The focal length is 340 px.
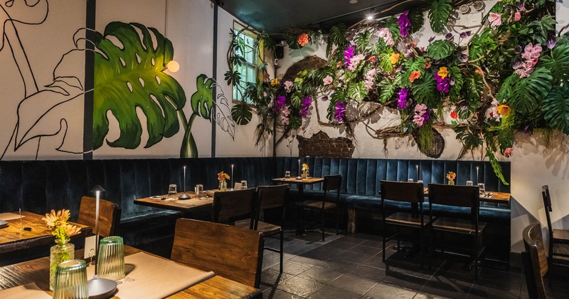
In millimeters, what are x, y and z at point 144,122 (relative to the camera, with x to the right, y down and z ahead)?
(-1703, -325, 4117)

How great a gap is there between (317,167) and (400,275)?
2.73 meters

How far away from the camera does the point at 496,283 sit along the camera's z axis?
310cm

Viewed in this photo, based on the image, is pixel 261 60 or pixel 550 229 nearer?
pixel 550 229

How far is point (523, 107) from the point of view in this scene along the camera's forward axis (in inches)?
142

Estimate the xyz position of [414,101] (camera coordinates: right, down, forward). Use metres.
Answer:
(1.88, -0.69, 4.89)

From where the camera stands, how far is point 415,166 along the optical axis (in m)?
4.92

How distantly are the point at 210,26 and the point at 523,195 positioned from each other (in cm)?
479

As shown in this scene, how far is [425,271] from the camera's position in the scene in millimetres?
3355

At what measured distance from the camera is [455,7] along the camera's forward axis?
15.6 ft

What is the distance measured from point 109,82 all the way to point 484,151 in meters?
4.75

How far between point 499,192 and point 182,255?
4152mm

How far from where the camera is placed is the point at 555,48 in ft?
11.6

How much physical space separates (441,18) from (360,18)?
131 centimetres

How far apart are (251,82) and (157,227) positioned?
10.6 ft

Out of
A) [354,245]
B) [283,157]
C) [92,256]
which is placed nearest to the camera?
[92,256]

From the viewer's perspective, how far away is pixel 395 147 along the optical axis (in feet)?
17.3

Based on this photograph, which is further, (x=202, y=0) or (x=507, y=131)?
(x=202, y=0)

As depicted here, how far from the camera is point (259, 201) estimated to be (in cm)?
288

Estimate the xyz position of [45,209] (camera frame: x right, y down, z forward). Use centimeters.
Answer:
(-211, 53, 299)

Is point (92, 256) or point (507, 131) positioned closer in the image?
point (92, 256)

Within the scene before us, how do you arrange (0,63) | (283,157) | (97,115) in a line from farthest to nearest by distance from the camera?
(283,157)
(97,115)
(0,63)

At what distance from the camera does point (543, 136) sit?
3.98 m
